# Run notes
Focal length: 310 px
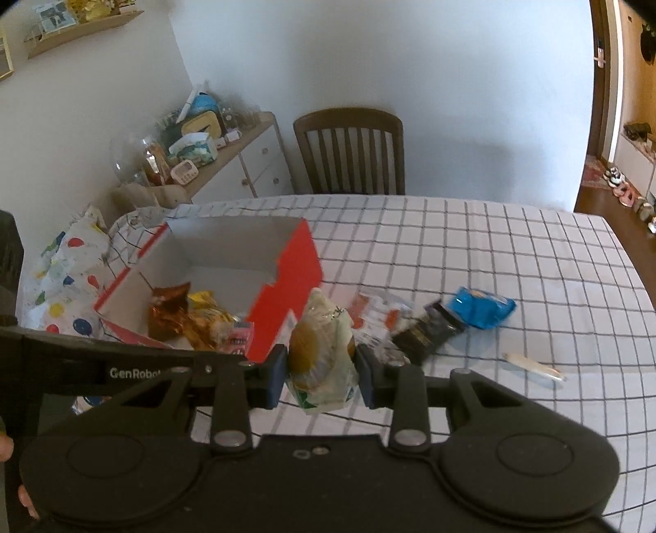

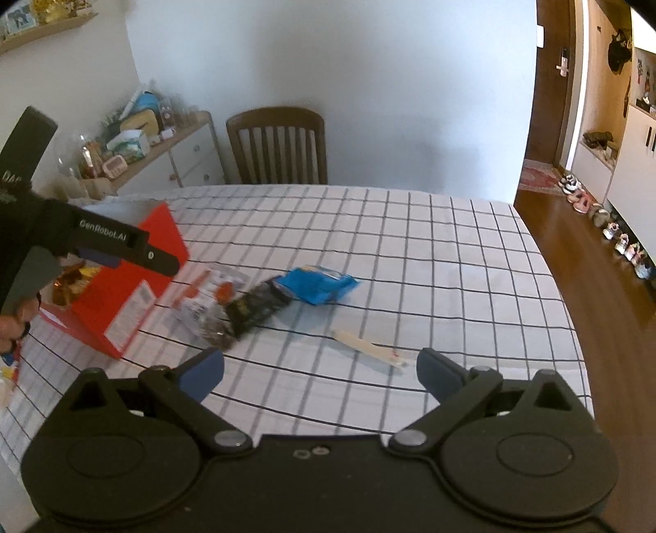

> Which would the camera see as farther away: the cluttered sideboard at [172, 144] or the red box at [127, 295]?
cluttered sideboard
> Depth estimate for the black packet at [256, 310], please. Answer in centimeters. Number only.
32.9
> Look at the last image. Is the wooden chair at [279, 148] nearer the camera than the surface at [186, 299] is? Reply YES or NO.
NO.
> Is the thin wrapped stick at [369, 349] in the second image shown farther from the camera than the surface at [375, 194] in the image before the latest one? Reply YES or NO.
NO.
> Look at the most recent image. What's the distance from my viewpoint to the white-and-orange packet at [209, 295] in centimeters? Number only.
34.9
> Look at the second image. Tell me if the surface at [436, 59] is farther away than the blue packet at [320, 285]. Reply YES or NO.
YES.
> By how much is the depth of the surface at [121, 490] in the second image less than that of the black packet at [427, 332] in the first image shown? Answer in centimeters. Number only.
28.4
